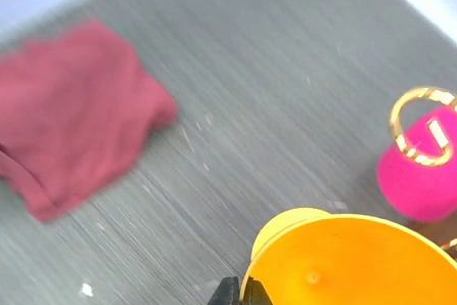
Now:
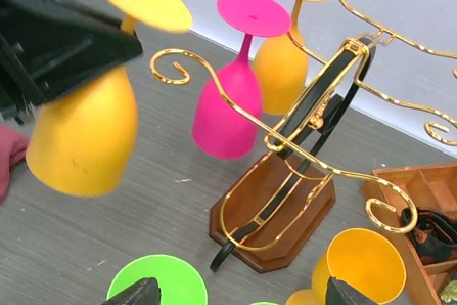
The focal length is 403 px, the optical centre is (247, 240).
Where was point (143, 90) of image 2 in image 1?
[322, 68]
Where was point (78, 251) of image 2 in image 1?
[190, 260]
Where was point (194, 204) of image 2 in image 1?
hidden
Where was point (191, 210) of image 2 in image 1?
hidden
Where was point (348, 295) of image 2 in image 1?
on the gripper
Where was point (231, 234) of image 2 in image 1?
out of view
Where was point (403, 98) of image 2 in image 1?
out of view
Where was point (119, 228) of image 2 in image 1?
[243, 245]
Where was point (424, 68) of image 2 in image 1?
out of view
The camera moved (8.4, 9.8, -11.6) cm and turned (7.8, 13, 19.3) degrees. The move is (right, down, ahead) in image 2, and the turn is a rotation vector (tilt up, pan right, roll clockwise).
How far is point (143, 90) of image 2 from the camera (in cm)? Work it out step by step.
Same point in image 1: (322, 68)
Lens distortion: small
Without the rotation = (322, 68) rotated by (-7.8, -13, -19.3) degrees = (181, 130)
Disparity in y = 130 - 90 = 40 px
Pixels from centre = 130 - 240 = -110 px
Depth = (focal length * move down - pixels from centre * move ahead) / disparity = (403 * 9.8 - (-110) * (-11.6)) / 40 = (3949.4 - 1276) / 40 = 2673.4 / 40 = 66.8 cm
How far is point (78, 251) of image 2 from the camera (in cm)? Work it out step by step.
Same point in image 1: (190, 260)
Lens distortion: small
Without the rotation = (190, 260) rotated by (-7.8, -13, -19.3) degrees = (112, 353)
Disparity in y = 353 - 251 = 102 px
Pixels from centre = 353 - 240 = 113 px
Depth = (focal length * move down - pixels from centre * move ahead) / disparity = (403 * 9.8 - 113 * (-11.6)) / 102 = (3949.4 - (-1310.8)) / 102 = 5260.2 / 102 = 51.6 cm
